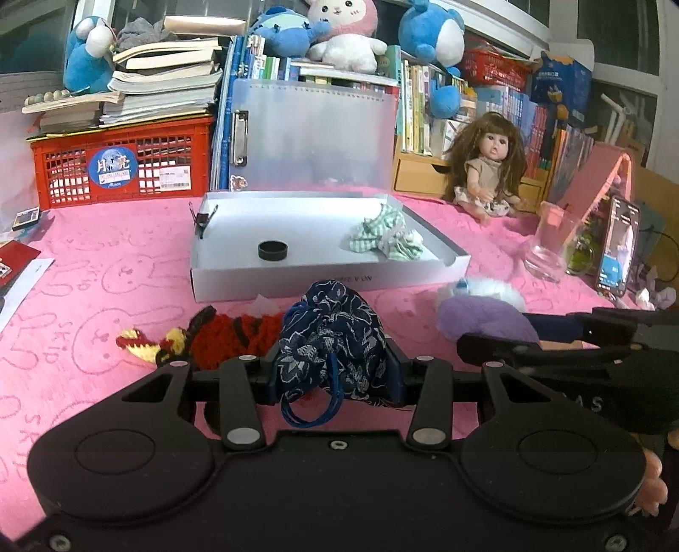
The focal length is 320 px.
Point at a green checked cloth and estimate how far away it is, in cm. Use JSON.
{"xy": [385, 232], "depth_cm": 36.7}
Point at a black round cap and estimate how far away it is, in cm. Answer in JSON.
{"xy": [272, 250], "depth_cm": 36.1}
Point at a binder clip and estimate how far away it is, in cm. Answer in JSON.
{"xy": [201, 219], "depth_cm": 35.0}
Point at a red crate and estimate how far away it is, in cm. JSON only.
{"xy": [81, 169], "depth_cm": 42.5}
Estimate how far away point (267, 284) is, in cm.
28.2
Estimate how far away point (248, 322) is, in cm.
19.3
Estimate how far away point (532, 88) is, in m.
0.73
